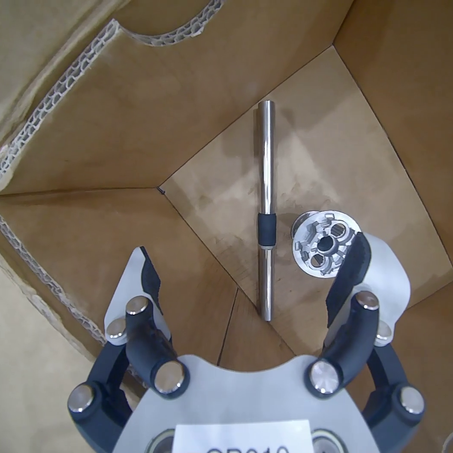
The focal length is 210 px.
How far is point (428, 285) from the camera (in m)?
0.288
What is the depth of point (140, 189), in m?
0.235
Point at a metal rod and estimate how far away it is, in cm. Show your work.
Location: (267, 221)
Endpoints: (267, 100), (267, 320)
Size in the image = 320 − 100 = 220 px
Real size ≈ 27.4 cm
Distance = focal length × real size / size in the image = 210 × 27.4 / 220 = 26.2 cm
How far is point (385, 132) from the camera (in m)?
0.241
